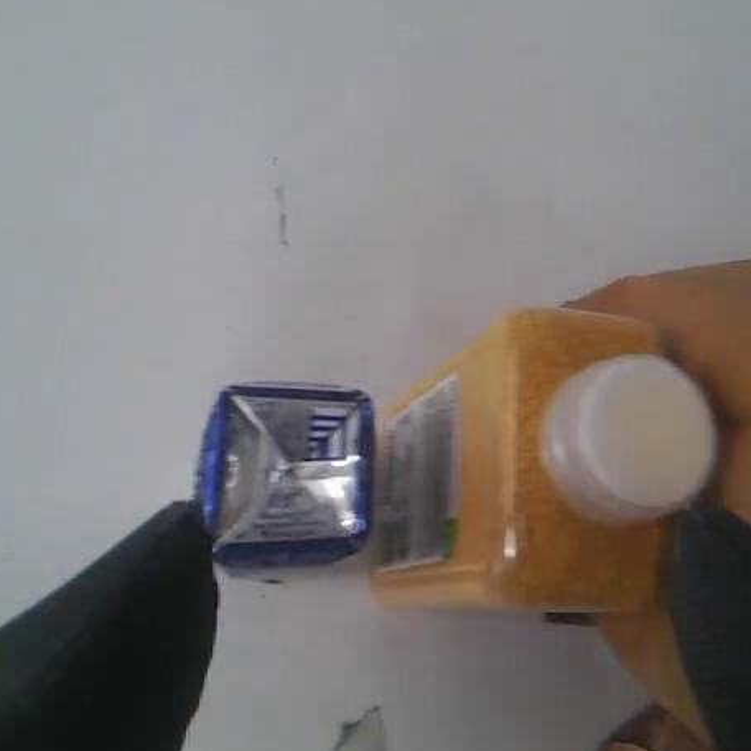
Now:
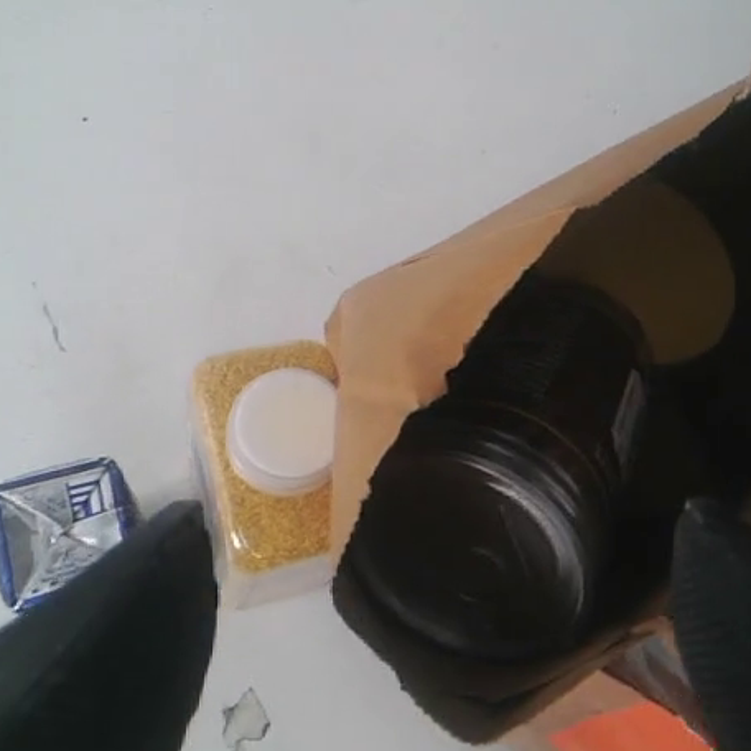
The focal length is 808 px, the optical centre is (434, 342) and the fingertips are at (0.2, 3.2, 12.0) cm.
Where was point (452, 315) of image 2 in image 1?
out of view
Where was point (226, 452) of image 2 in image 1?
[534, 438]
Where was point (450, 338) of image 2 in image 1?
out of view
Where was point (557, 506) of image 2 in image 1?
out of view
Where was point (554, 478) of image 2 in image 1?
out of view
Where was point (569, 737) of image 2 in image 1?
out of view
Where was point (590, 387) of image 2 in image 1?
out of view
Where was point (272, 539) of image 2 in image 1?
[542, 564]
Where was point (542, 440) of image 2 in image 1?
out of view
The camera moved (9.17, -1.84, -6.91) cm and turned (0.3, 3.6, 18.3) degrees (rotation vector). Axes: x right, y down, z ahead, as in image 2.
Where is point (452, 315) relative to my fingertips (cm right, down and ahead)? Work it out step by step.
In image 1: out of view, so can't triangulate
Depth by eye ≈ 21.2 cm
Right of the camera = (x - centre x) * depth / focal length = (452 - 434) * 21.2 / 808 = 0.5 cm
Down from the camera = (y - centre y) * depth / focal length = (315 - 342) * 21.2 / 808 = -0.7 cm
From the fingertips = (right, down, depth) - fingertips = (0.5, -0.7, 21.2) - (0.2, 3.2, 12.0) = (0.3, -3.9, 9.2) cm
If I closed now, would that point be between the fingertips? no
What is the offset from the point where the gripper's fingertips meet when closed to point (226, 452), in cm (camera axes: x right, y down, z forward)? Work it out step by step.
In image 1: (534, 438)
Lens distortion: small
Without the rotation = (534, 438) rotated by (-0.3, -3.6, -18.3) degrees = (509, 414)
Parallax in x = 509 - 226 = 283 px
Pixels from centre = 509 - 434 = 75 px
Depth = (focal length * move right - pixels from centre * move ahead) / parallax = (808 * 9.17 - 75 * (-6.91)) / 283 = (7409.36 - (-518.25)) / 283 = 7927.61 / 283 = 28.0 cm
Right of the camera = (x - centre x) * depth / focal length = (226 - 434) * 28.0 / 808 = -7.2 cm
Down from the camera = (y - centre y) * depth / focal length = (452 - 342) * 28.0 / 808 = 3.8 cm
From the fingertips = (right, down, depth) - fingertips = (-7.2, 3.8, 28.0) - (0.2, 3.2, 12.0) = (-7.4, 0.6, 16.0) cm
If I closed now, would that point be between the fingertips? no
